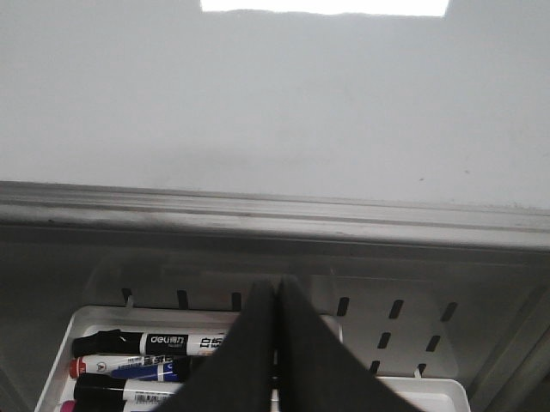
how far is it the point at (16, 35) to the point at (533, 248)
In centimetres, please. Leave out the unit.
26.5
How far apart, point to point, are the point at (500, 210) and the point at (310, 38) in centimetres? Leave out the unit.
12.2
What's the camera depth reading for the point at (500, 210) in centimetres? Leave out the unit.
20.1
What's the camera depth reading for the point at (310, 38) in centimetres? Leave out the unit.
20.4
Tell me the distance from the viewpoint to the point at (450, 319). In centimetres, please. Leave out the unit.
30.9
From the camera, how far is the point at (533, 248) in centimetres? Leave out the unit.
19.8
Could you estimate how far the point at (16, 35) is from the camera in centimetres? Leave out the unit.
20.4
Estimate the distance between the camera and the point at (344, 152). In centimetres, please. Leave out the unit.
20.2
